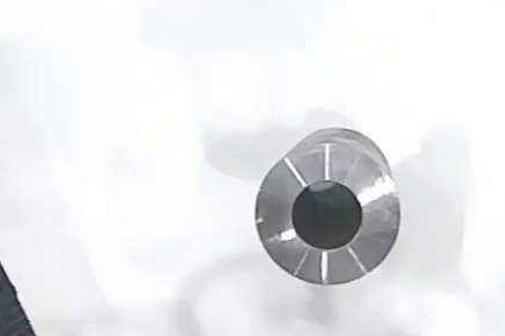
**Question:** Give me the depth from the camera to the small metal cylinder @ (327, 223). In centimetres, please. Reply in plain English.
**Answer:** Estimated at 14.3 cm.

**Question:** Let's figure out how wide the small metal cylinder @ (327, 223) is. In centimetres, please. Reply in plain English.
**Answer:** 3.8 cm wide.

